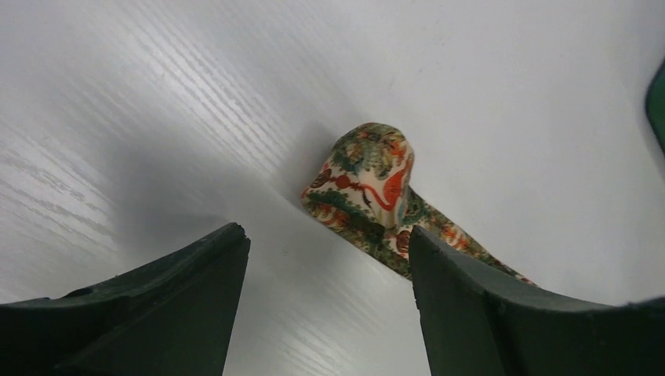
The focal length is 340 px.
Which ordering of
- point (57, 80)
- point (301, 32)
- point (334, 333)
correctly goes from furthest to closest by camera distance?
point (334, 333)
point (301, 32)
point (57, 80)

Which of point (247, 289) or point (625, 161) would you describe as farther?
point (625, 161)

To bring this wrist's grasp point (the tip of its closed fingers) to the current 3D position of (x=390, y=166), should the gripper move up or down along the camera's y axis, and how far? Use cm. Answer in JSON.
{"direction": "up", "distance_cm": 2.8}

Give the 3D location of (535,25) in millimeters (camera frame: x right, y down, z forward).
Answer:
(135, -113, 228)

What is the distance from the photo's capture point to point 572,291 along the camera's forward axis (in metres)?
0.296

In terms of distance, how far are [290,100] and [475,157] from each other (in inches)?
5.07

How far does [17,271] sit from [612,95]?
39.6 centimetres

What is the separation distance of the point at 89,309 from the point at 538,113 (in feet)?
0.896

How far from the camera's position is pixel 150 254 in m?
0.148

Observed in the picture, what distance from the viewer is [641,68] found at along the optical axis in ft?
0.953

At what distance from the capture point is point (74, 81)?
5.01 inches

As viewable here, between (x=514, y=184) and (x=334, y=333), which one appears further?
(x=514, y=184)

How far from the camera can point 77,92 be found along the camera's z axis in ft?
0.420

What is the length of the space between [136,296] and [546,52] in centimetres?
27.8

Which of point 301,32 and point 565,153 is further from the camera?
point 565,153

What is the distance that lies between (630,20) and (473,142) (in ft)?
0.630

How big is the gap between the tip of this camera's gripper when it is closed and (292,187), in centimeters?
3.3

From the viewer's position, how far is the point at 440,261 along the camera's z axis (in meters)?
0.102

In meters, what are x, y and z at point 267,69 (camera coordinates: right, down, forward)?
(-0.032, -0.057, 0.157)

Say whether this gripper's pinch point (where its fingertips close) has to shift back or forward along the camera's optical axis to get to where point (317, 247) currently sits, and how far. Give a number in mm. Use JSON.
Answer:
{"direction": "forward", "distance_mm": 33}

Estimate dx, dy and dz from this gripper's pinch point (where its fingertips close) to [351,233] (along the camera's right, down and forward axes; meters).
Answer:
(0.012, 0.004, 0.022)

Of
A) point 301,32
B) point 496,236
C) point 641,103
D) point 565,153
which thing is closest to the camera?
point 301,32

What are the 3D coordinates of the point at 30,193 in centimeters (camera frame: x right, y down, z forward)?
(-11.6, 0.1, 12.7)

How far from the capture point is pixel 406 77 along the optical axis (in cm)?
19.0

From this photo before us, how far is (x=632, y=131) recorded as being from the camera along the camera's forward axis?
0.299 metres

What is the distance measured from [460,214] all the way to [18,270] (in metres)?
0.225

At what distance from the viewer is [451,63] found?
7.95 inches
